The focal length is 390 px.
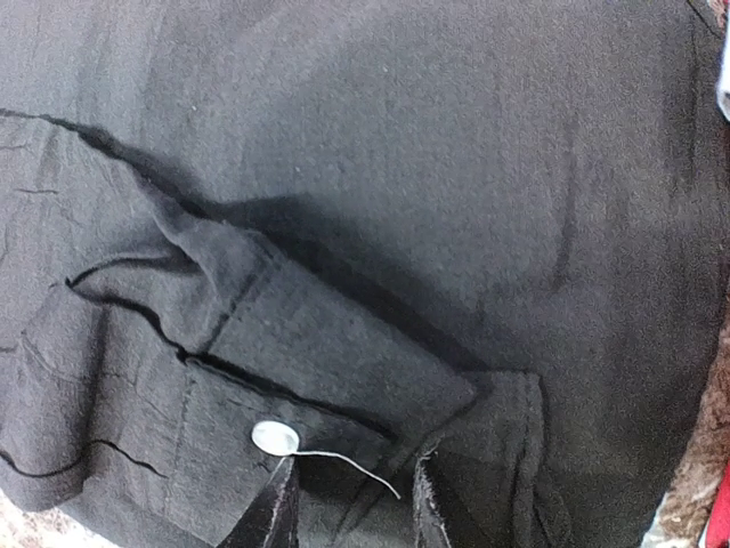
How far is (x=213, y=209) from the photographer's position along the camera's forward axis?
104 millimetres

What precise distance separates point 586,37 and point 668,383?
0.097 metres

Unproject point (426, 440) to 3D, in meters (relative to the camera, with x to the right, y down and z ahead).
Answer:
(0.017, 0.040, 0.088)

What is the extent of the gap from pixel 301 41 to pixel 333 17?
0.038 ft

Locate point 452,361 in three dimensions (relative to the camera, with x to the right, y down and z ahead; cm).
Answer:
(2.3, 2.1, 9.1)

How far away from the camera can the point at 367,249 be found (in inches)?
3.78

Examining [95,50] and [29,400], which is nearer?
[29,400]

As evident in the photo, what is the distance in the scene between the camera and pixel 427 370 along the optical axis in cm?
8.5

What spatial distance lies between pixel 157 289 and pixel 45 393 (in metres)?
0.052

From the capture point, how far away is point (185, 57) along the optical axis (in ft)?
0.334

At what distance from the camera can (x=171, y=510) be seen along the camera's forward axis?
0.098 meters

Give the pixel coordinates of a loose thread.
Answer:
[357, 466]

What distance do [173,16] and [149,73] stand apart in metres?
0.022

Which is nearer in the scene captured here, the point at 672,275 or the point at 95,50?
the point at 672,275

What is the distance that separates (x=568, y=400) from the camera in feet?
0.279

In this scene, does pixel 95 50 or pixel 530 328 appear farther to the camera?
pixel 95 50

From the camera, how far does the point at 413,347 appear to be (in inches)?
3.38

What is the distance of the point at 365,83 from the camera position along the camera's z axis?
0.093 metres
